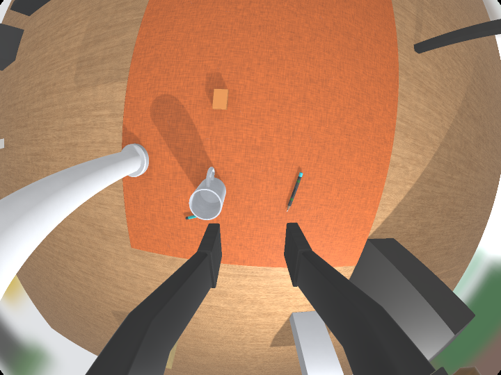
[request] How far is the block laterally from where the fingertips are?
(1) left by 0.067 meters
(2) right by 0.067 meters
[reply] (1)
[request] Which way and how far, horizontally and vertically, to line the fingers up with point column 261, row 121?
(1) left by 0.031 meters, then up by 0.107 meters
(2) right by 0.031 meters, then up by 0.107 meters
(3) right by 0.031 meters, then down by 0.107 meters
(4) left by 0.031 meters, then down by 0.107 meters
[reply] (2)
[request] How far left or right of the fingertips is point column 315, row 185?
(1) right by 0.179 meters
(2) left by 0.179 meters
[reply] (1)
[request] Can you confirm the mug lies to the right of the end effector?
(1) No
(2) Yes
[reply] (1)
